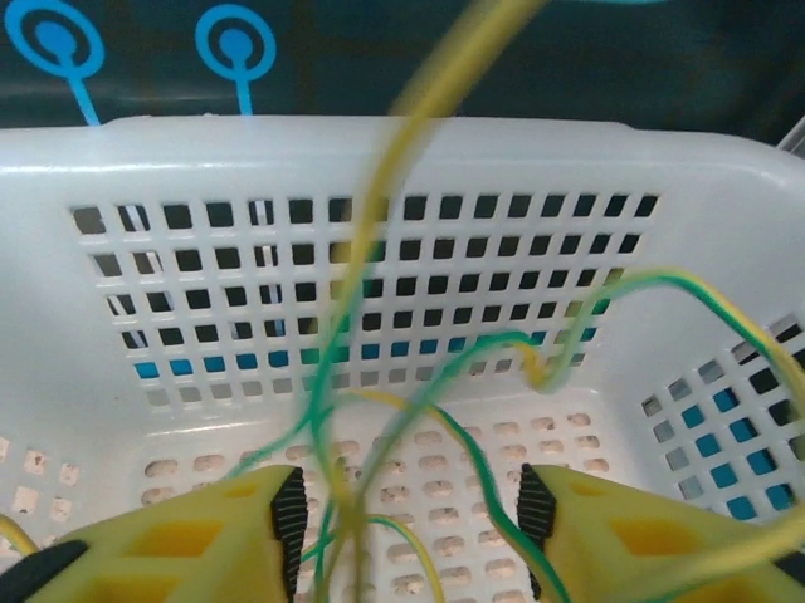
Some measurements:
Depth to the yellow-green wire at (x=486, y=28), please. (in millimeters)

116

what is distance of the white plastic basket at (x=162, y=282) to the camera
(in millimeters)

136

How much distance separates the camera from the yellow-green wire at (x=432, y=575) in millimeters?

159

